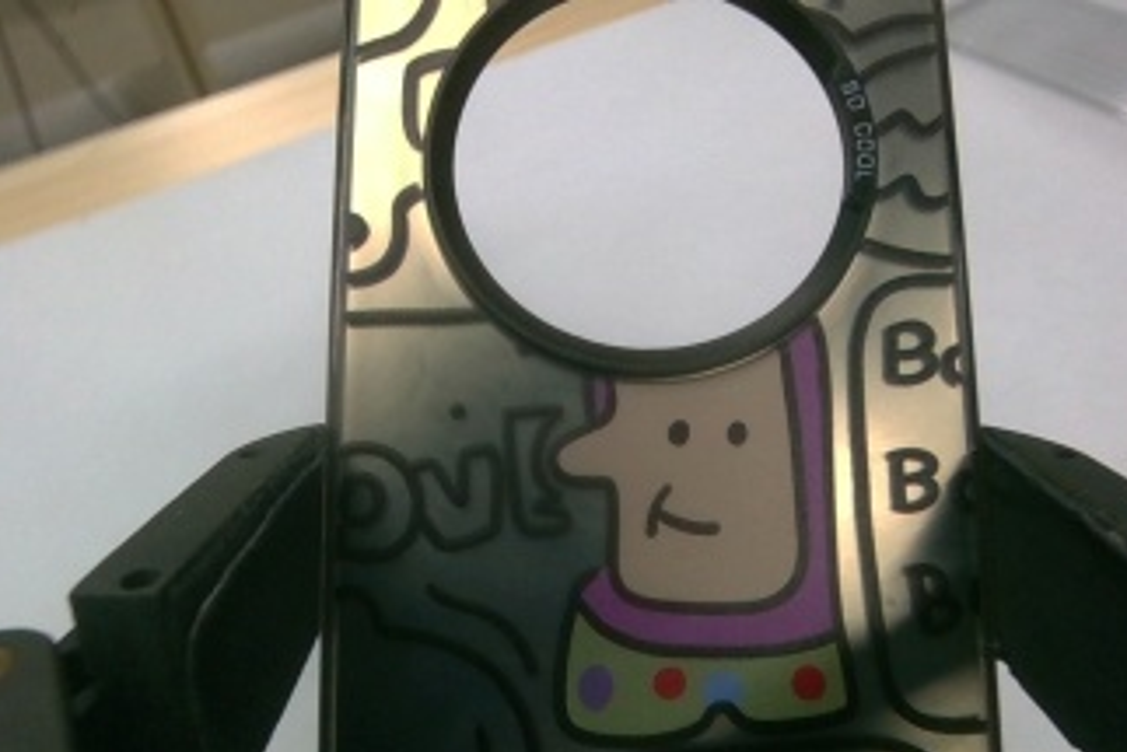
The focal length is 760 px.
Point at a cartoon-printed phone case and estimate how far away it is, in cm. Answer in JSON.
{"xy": [656, 652], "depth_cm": 8.2}
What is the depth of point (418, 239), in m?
0.087
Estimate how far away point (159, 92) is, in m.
1.293
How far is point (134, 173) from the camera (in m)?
0.347
